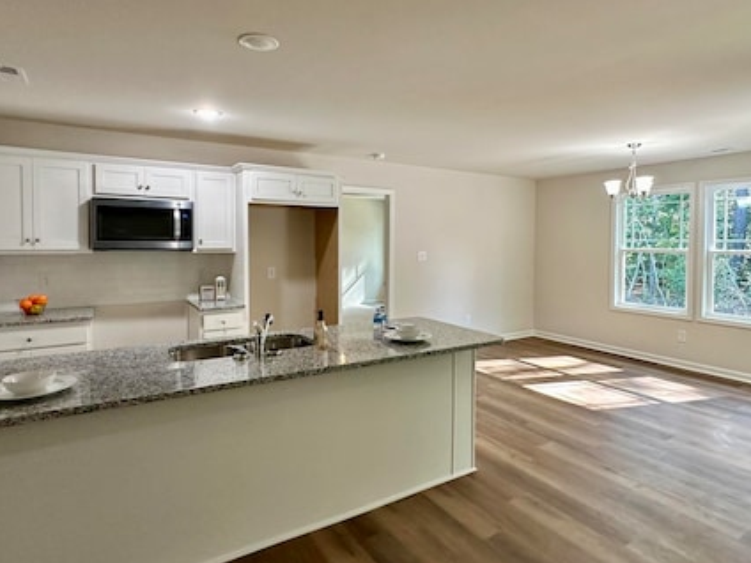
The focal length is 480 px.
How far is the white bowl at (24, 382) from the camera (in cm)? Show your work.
Endpoints: (1, 382), (55, 375)
Physical size ≈ 20.1 cm
Apparent size = √((55 - 1)² + (382 - 375)²) = 54 px
Distance = focal length × physical size / apparent size = 480 × 20.1 / 54 = 178.7 cm
